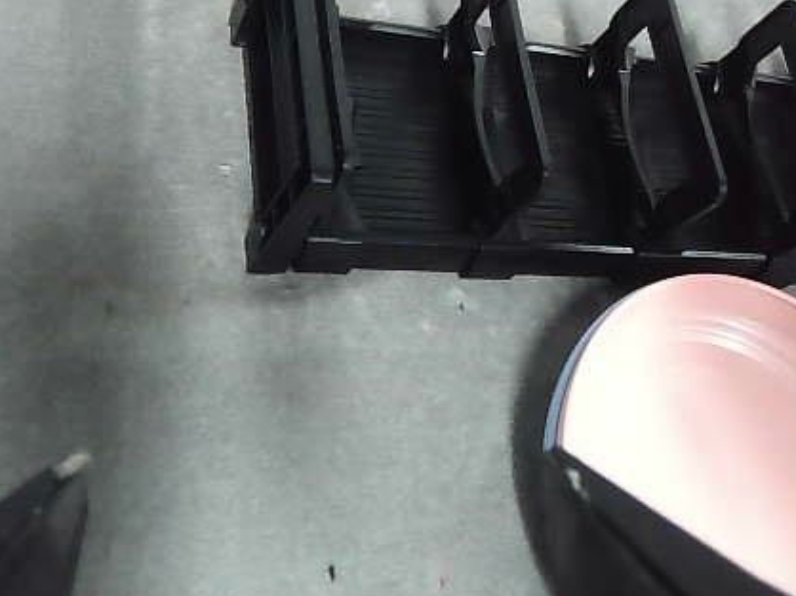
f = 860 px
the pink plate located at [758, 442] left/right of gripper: right
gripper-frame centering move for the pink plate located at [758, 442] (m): 0.189 to the right / 0.128 down
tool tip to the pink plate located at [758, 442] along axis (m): 0.218
